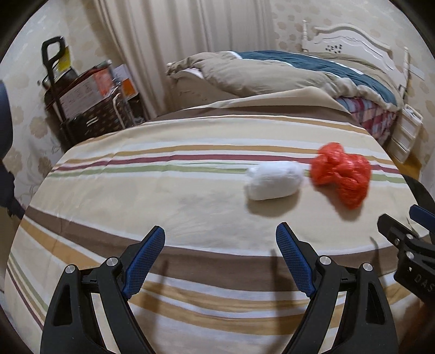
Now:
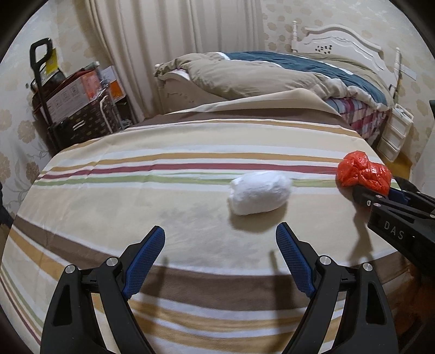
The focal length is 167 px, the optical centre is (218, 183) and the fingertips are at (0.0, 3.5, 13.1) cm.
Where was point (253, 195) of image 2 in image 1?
[270, 180]
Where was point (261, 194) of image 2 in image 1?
[277, 179]
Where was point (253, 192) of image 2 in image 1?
[270, 177]
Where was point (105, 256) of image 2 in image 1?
[122, 240]
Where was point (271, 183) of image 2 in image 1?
[286, 169]
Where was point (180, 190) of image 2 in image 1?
[198, 178]
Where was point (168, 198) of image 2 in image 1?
[187, 185]
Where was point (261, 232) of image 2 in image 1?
[276, 217]
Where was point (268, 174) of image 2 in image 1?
[283, 162]
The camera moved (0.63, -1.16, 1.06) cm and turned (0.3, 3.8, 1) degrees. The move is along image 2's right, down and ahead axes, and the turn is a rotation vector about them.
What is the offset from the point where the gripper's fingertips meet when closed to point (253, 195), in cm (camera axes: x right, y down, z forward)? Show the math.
In image 1: (270, 180)
Lens distortion: small
Without the rotation = (270, 180) rotated by (-0.3, -3.8, -1) degrees = (258, 180)
Parallax in y = 180 - 195 = -15 px
Pixels from centre = 180 - 183 = -3 px
Depth = (focal length * move down - pixels from centre * move ahead) / parallax = (167 * (-1.16) - (-3) * 1.06) / (-15) = (-193.72 - (-3.18)) / (-15) = -190.54 / (-15) = 12.7 cm
Right of the camera = (x - centre x) * depth / focal length = (253 - 218) * 12.7 / 167 = 2.7 cm
Down from the camera = (y - centre y) * depth / focal length = (195 - 183) * 12.7 / 167 = 0.9 cm
From the fingertips = (right, down, depth) - fingertips = (2.7, 0.9, 12.7) - (0.0, 3.5, 13.1) = (2.7, -2.6, -0.4) cm
Would closing now pinch that exact spot? no
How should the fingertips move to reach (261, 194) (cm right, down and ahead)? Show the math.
In image 1: (277, 179)
Lens distortion: small
Without the rotation = (277, 179) rotated by (-0.3, -3.8, -1) degrees = (265, 179)
Parallax in y = 179 - 194 = -15 px
Pixels from centre = 179 - 183 = -4 px
Depth = (focal length * move down - pixels from centre * move ahead) / parallax = (167 * (-1.16) - (-4) * 1.06) / (-15) = (-193.72 - (-4.24)) / (-15) = -189.48 / (-15) = 12.6 cm
Right of the camera = (x - centre x) * depth / focal length = (261 - 218) * 12.6 / 167 = 3.2 cm
Down from the camera = (y - centre y) * depth / focal length = (194 - 183) * 12.6 / 167 = 0.8 cm
From the fingertips = (right, down, depth) - fingertips = (3.2, 0.8, 12.6) - (0.0, 3.5, 13.1) = (3.2, -2.7, -0.5) cm
Would closing now pinch that exact spot? no
